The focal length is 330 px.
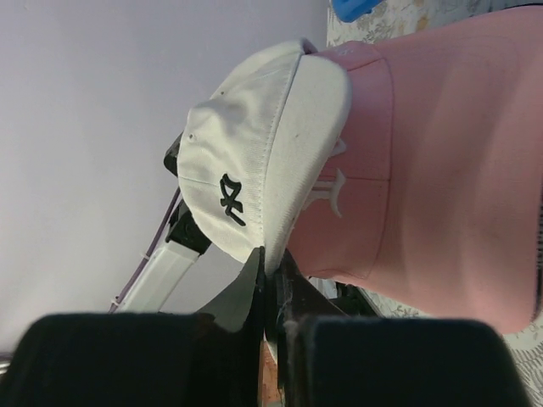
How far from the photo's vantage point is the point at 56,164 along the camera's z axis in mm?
732

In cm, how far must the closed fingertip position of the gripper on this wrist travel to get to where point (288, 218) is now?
2.8

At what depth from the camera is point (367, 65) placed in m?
0.188

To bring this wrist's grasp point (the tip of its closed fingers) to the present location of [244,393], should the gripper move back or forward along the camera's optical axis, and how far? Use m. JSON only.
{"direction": "back", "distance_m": 0.094}

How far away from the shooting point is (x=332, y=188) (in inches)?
7.37

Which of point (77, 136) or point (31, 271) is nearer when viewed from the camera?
point (77, 136)

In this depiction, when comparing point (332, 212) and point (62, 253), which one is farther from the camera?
point (62, 253)

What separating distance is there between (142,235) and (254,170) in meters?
0.751

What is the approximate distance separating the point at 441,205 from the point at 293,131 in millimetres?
89

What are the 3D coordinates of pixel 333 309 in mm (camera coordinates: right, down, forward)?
(14, 25, 80)

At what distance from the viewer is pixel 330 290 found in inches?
30.58

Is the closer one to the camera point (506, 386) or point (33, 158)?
point (506, 386)

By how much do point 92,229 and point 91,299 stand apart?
0.665ft

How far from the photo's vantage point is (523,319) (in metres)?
0.139

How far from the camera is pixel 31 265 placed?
2.632ft

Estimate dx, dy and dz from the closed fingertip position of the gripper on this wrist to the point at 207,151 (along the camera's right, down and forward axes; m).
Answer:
(-0.036, -0.049, 0.031)

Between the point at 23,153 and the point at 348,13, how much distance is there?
2.437 ft

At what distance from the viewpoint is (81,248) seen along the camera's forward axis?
810 millimetres

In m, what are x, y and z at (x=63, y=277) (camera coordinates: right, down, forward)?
(-0.531, 0.177, 0.826)

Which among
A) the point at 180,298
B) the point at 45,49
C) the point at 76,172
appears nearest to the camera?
the point at 45,49

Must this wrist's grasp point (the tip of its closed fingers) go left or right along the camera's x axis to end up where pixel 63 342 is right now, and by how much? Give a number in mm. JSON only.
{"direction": "left", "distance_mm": 20}

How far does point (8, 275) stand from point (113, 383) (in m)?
1.008

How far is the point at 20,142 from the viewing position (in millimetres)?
704

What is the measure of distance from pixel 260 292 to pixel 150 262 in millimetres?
429

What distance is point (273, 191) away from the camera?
0.452 feet

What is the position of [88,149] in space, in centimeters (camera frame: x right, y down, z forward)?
(-41.4, -12.9, 73.3)

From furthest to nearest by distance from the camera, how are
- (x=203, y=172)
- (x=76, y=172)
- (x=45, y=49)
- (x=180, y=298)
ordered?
(x=180, y=298), (x=76, y=172), (x=45, y=49), (x=203, y=172)
